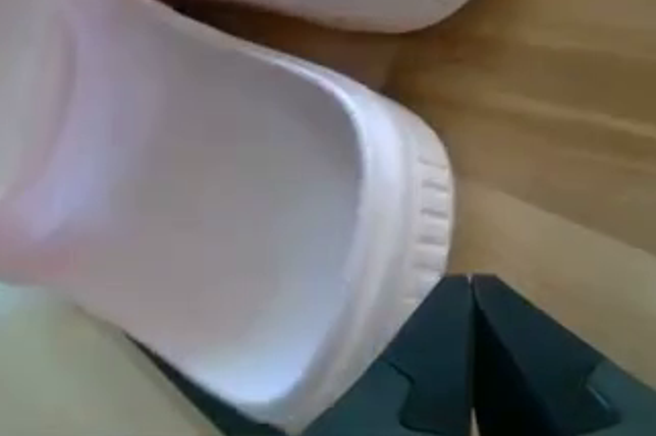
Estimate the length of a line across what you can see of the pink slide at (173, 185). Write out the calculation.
True size ≈ 8.7 cm
Endpoints: (107, 318), (245, 43)
Apparent size = √((245 − 107)² + (318 − 43)²) = 308 px
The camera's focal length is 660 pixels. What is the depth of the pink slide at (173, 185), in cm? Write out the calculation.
Distance from the camera = focal length × true size / apparent size = 660 × 8.7 / 308 = 18.6 cm
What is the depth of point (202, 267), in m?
0.172
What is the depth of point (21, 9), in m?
0.210
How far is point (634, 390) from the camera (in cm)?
6.8
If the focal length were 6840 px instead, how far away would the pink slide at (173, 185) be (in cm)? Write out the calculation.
Distance from the camera = focal length × true size / apparent size = 6840 × 8.7 / 308 = 193.2 cm
